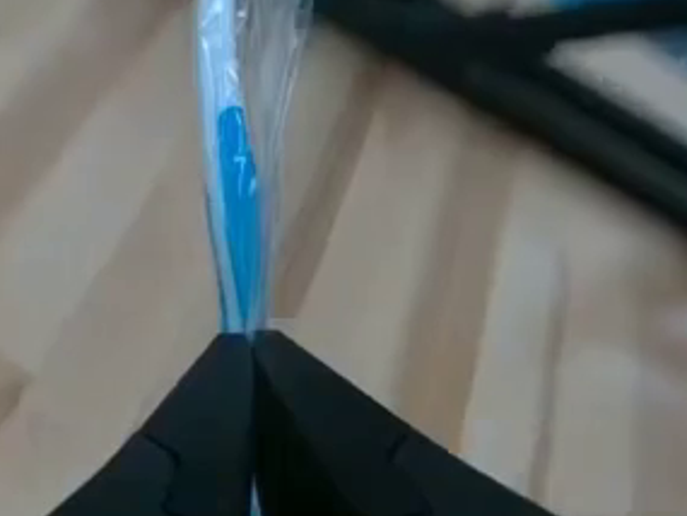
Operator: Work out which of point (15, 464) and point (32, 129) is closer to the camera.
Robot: Point (15, 464)
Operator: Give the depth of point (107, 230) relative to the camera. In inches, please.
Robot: 13.2 inches
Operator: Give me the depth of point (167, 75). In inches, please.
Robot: 15.8 inches
